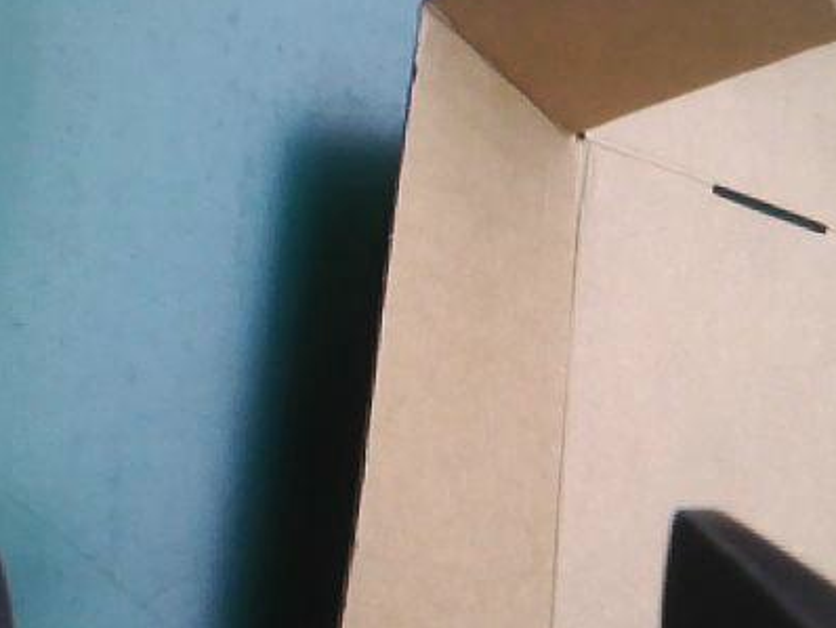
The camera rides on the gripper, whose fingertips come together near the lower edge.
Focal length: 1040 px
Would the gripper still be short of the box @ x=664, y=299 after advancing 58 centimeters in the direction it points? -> No
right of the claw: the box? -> Yes
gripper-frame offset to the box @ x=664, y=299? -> Right: 12.3 centimeters, down: 5.1 centimeters and forward: 25.1 centimeters
